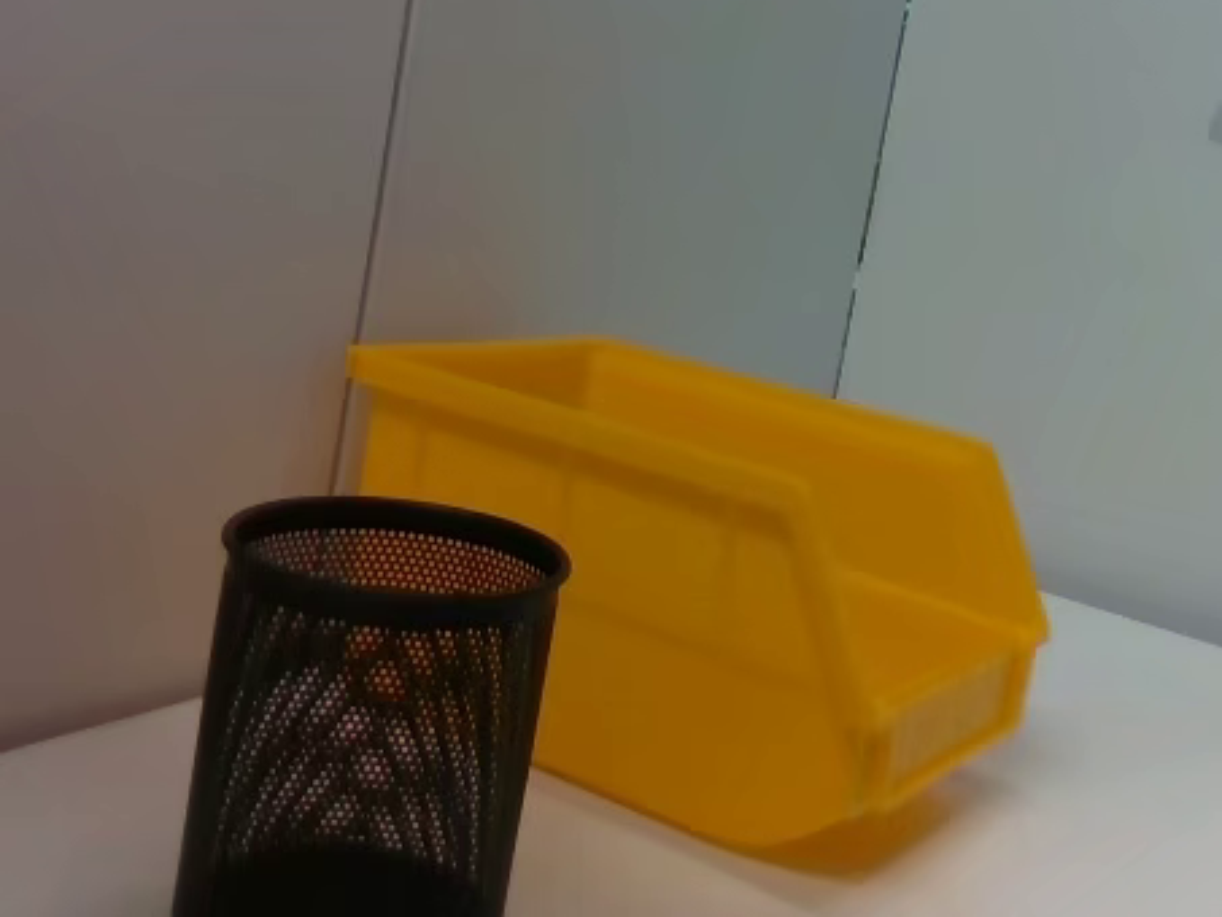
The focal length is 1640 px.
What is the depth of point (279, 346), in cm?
55.7
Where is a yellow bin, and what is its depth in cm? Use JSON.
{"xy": [799, 613], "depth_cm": 48.0}
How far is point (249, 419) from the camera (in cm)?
55.2
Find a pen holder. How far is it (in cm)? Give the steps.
Position in the image: (381, 645)
Edge pixels: (205, 697), (533, 741)
Span in pixels = √((533 - 205)² + (741 - 697)²) = 331 px
True span ≈ 7.6 cm
Distance from the camera = focal length × true span / span in pixels = 1640 × 7.6 / 331 = 37.7 cm
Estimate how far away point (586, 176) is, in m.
0.693
